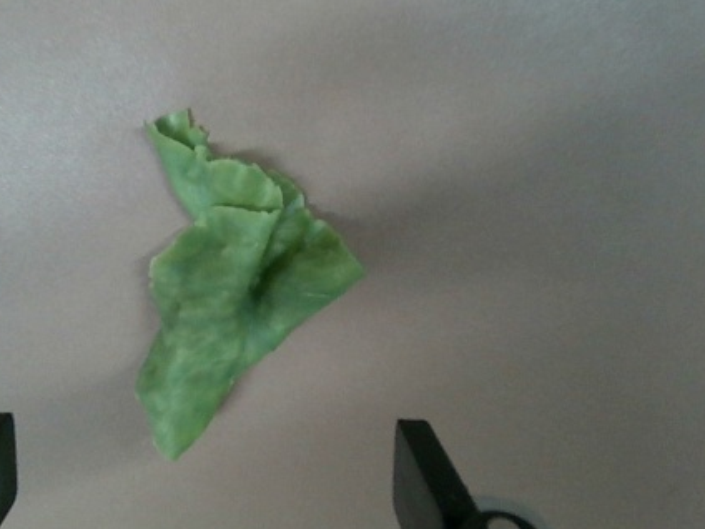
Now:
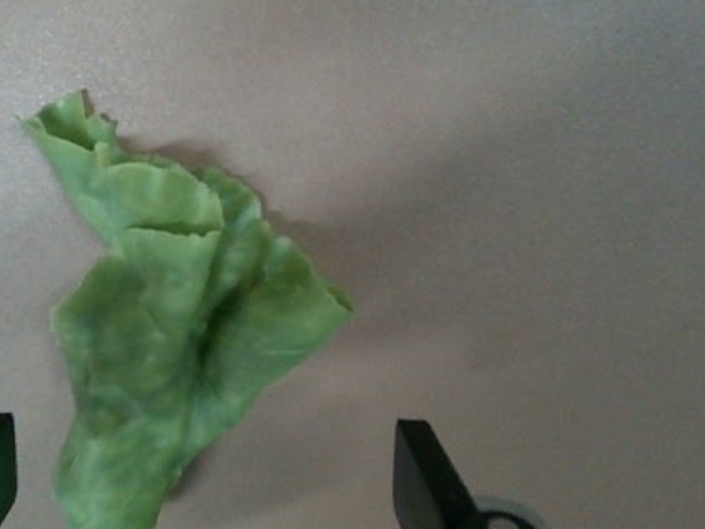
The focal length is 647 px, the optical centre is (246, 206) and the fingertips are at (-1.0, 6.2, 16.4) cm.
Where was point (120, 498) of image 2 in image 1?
[193, 392]
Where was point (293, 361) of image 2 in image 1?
[323, 302]
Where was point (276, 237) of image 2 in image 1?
[315, 219]
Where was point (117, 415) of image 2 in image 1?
[197, 333]
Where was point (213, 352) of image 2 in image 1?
[266, 295]
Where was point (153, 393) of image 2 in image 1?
[225, 318]
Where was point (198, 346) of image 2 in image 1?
[253, 293]
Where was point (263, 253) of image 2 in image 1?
[305, 230]
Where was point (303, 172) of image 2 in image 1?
[334, 178]
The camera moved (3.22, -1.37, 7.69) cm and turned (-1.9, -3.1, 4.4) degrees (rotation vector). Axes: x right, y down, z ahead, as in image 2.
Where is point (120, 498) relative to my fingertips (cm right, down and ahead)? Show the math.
In image 1: (193, 392)
Lens distortion: small
With the camera's turn undone = (193, 392) rotated by (1.9, 3.1, -4.4) degrees = (242, 371)
Parallax in y = 371 − 498 = -127 px
Pixels from centre = 371 − 206 = 165 px
Depth = (focal length × move down − pixels from centre × move ahead) / parallax = (647 × (-1.37) − 165 × 7.69) / (-127) = (-886.39 − 1268.85) / (-127) = -2155.24 / (-127) = 17.0 cm
Right of the camera = (x − centre x) × depth / focal length = (120 − 246) × 17.0 / 647 = -3.3 cm
Down from the camera = (y − centre y) × depth / focal length = (498 − 206) × 17.0 / 647 = 7.7 cm
From the fingertips = (right, down, depth) − fingertips = (-3.3, 7.7, 17.0) − (-1.0, 6.2, 16.4) = (-2.3, 1.5, 0.6) cm
Would closing now pinch that exact spot? maybe
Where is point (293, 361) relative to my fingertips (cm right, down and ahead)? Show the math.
In image 1: (323, 302)
Lens distortion: small
With the camera's turn undone = (323, 302) rotated by (1.9, 3.1, -4.4) degrees = (365, 273)
Parallax in y = 273 − 361 = -88 px
Pixels from centre = 273 − 206 = 67 px
Depth = (focal length × move down − pixels from centre × move ahead) / parallax = (647 × (-1.37) − 67 × 7.69) / (-88) = (-886.39 − 515.23) / (-88) = -1401.62 / (-88) = 15.9 cm
Right of the camera = (x − centre x) × depth / focal length = (293 − 246) × 15.9 / 647 = 1.2 cm
Down from the camera = (y − centre y) × depth / focal length = (361 − 206) × 15.9 / 647 = 3.8 cm
From the fingertips = (right, down, depth) − fingertips = (1.2, 3.8, 15.9) − (-1.0, 6.2, 16.4) = (2.2, -2.4, -0.5) cm
Would closing now pinch that exact spot? no
